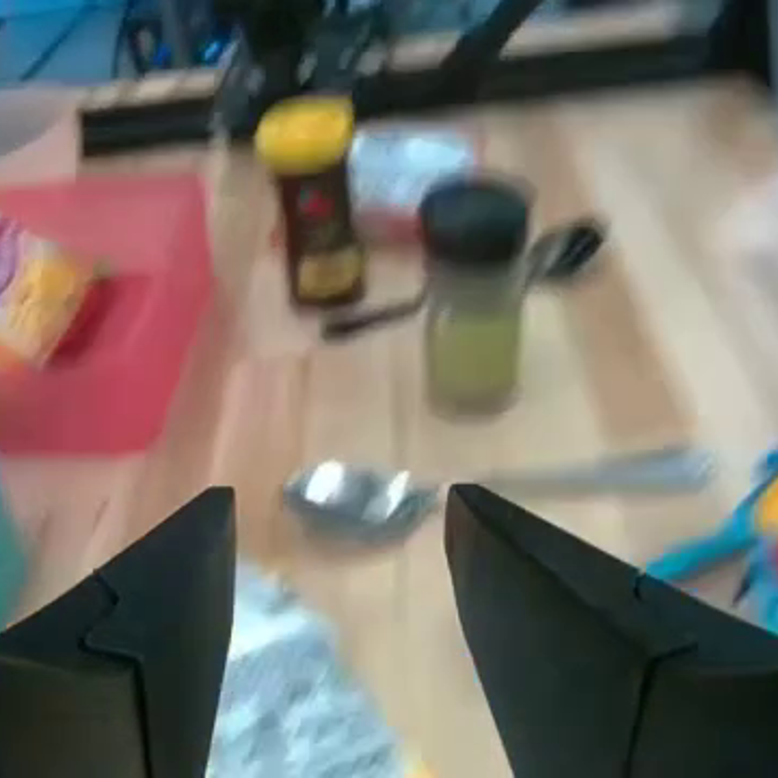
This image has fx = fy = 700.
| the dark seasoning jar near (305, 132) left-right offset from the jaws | 0.2 centimetres to the left. |
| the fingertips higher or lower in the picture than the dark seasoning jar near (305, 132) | Lower. |
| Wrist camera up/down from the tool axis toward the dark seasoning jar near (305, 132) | Up. |
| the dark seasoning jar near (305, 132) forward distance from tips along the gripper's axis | 27.3 centimetres. |
